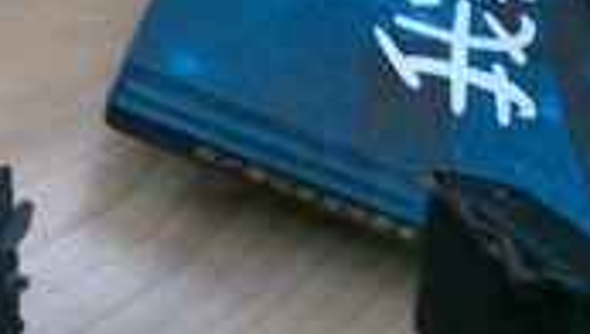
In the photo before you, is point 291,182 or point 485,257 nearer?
point 485,257

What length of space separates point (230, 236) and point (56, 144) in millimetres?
42

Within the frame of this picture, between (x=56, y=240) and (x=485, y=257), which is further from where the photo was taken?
(x=56, y=240)

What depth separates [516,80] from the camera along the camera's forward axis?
16.0 centimetres

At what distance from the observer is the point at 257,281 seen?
0.152 metres

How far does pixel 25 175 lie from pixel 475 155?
0.088 metres

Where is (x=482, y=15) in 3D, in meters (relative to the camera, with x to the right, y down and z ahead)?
(0.038, -0.031, 0.167)

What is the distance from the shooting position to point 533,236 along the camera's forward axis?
8.9cm

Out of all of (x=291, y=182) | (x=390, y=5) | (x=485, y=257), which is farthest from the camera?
(x=390, y=5)

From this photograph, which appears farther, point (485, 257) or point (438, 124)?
point (438, 124)

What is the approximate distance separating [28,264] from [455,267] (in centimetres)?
8.2

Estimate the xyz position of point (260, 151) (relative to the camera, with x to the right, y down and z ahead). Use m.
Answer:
(-0.007, -0.003, 0.133)

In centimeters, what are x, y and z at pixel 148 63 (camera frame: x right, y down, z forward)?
(-2.7, -1.9, 13.4)

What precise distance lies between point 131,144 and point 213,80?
0.101 ft

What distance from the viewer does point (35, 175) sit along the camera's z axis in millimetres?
146

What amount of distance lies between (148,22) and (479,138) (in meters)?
0.066

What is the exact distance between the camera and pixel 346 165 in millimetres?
138

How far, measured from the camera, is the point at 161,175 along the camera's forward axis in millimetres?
156

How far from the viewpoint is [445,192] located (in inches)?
3.97

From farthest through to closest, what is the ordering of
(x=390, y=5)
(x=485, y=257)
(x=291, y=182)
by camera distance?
(x=390, y=5) → (x=291, y=182) → (x=485, y=257)

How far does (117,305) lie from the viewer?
0.139 meters

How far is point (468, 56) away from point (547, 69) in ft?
0.056

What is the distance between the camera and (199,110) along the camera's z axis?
134mm
